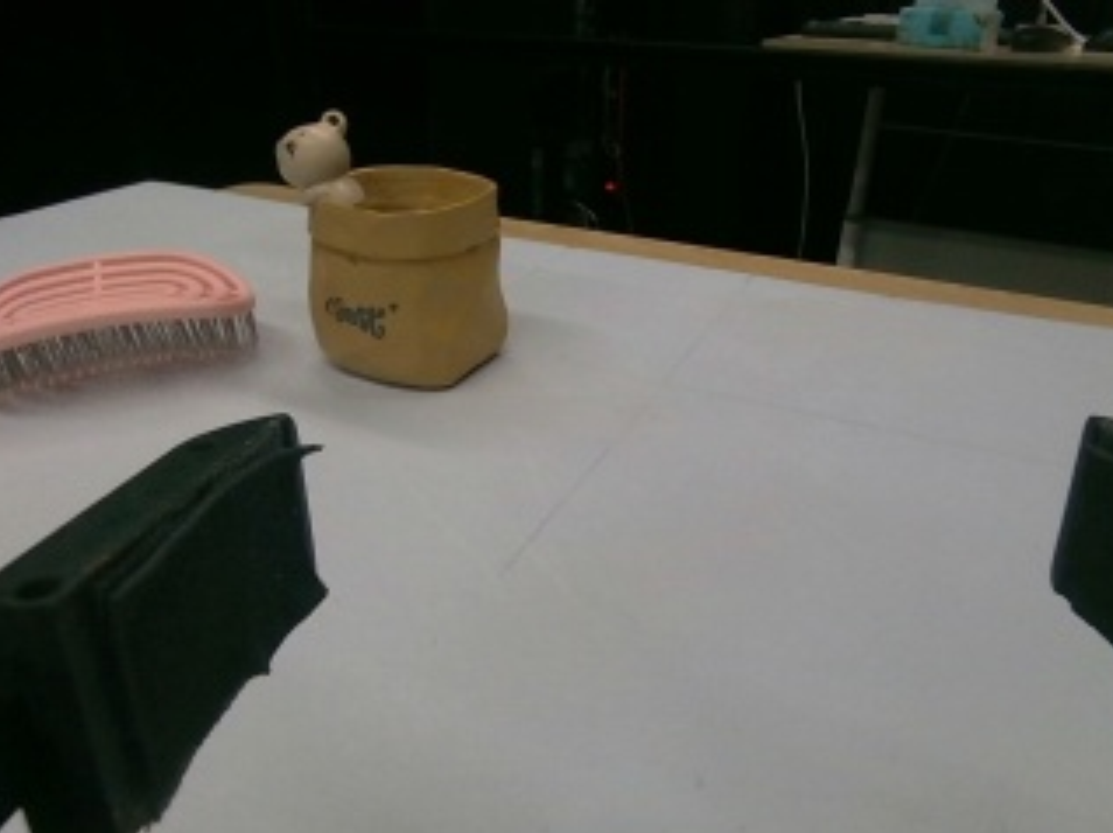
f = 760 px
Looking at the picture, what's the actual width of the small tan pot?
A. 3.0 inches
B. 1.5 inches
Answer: A. 3.0 inches
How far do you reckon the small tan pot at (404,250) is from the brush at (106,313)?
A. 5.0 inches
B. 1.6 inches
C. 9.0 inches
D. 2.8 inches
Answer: A. 5.0 inches
